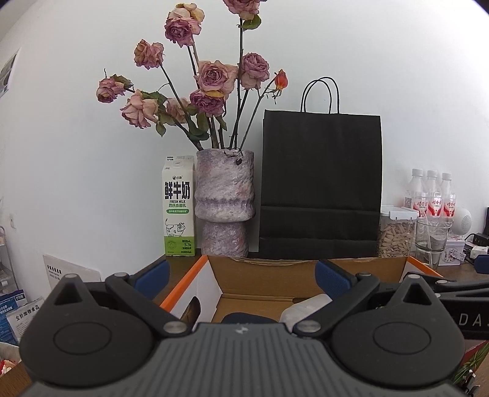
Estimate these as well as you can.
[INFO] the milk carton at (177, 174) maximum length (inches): 9
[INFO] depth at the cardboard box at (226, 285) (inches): 13
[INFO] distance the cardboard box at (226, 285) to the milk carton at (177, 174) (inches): 11
